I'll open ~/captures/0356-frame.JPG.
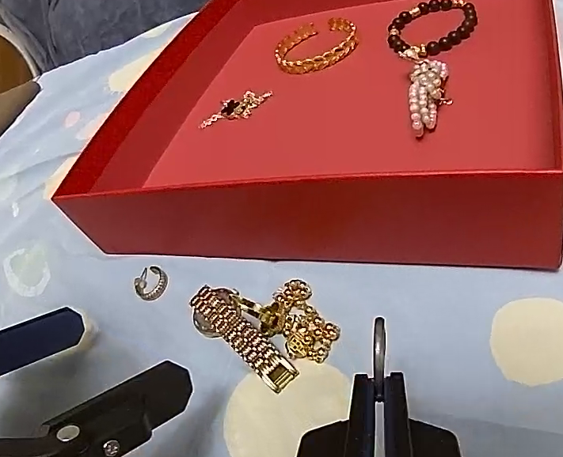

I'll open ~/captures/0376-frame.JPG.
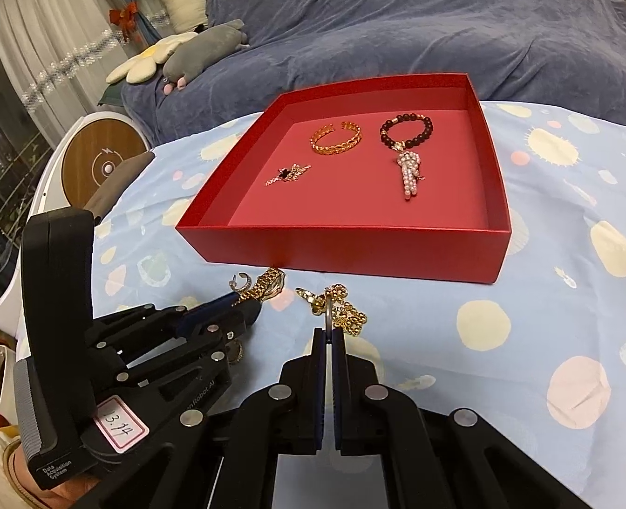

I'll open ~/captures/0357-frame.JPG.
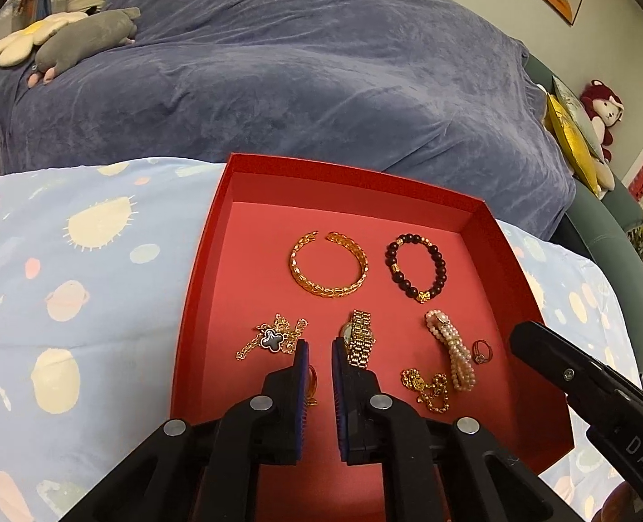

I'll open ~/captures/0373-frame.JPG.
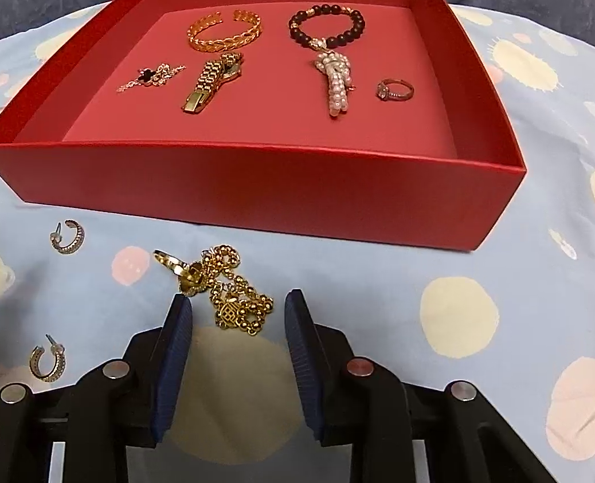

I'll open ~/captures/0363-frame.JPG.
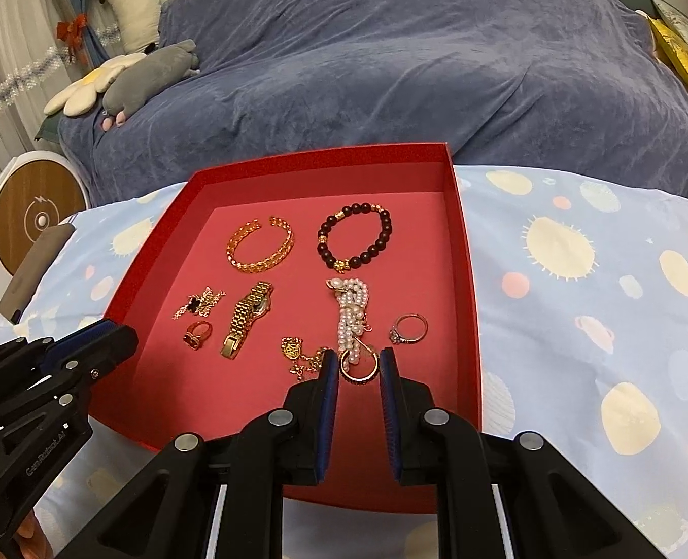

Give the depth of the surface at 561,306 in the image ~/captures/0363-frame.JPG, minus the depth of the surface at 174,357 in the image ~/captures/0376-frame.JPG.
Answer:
1.8 inches.
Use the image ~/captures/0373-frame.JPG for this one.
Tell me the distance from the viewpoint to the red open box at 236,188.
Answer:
4.8 inches.
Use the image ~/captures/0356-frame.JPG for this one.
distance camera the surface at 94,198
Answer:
8.8 inches.
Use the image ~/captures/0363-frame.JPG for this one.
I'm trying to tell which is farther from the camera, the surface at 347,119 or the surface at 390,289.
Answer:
The surface at 347,119.
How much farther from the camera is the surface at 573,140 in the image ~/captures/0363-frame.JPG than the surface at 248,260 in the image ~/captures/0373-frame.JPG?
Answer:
15.2 inches.
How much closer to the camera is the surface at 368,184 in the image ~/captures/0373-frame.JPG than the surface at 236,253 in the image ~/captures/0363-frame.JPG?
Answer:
5.8 inches.
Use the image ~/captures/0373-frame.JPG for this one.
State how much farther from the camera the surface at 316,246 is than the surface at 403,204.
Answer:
1.1 inches.
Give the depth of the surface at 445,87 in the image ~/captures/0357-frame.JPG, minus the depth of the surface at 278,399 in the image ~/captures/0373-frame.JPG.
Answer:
26.5 inches.
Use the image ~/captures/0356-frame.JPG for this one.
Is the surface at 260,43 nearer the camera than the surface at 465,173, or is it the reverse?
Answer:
The surface at 465,173.
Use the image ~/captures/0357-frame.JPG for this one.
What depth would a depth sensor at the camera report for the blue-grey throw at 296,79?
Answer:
22.1 inches.
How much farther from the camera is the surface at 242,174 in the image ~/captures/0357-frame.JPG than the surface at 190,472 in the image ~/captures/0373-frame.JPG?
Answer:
4.4 inches.
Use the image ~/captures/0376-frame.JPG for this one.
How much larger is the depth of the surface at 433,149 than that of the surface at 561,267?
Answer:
4.1 inches.
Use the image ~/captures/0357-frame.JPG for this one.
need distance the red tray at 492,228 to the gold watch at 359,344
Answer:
6.8 inches.
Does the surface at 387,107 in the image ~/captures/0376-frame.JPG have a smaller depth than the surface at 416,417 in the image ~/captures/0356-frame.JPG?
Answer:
No.
